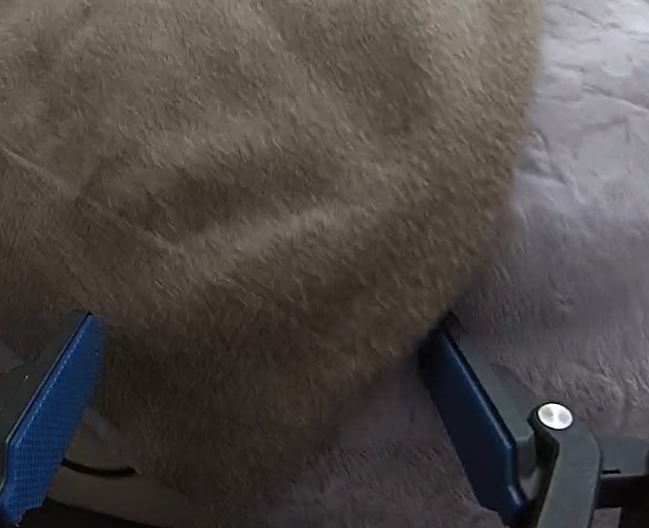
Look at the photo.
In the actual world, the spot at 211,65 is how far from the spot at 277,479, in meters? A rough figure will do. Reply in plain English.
The distance of the spot at 211,65 from the spot at 277,479 is about 0.12 meters.
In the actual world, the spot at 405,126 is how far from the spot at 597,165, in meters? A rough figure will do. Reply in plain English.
The distance of the spot at 405,126 from the spot at 597,165 is about 0.06 meters.
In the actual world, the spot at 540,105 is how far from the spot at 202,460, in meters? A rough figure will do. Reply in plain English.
The distance of the spot at 540,105 from the spot at 202,460 is about 0.13 meters.
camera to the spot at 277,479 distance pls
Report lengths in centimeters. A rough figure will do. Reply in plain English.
The z-distance from the camera to the spot at 277,479 is 11 centimeters.
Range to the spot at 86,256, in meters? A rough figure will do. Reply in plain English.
The camera sees the spot at 86,256 at a depth of 0.12 meters.
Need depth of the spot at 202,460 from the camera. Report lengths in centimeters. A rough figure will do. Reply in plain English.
The distance from the camera to the spot at 202,460 is 11 centimeters.
